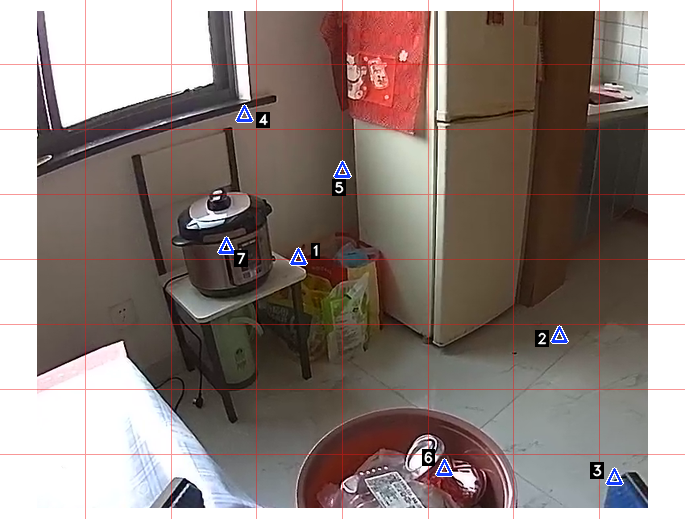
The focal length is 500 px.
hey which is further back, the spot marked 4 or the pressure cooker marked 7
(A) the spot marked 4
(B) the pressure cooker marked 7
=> A
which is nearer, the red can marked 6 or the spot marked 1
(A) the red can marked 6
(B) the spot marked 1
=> A
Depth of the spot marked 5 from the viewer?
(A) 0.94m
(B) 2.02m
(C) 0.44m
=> B
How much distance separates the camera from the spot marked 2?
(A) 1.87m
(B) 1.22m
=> A
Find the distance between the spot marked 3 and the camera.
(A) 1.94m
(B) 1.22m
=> B
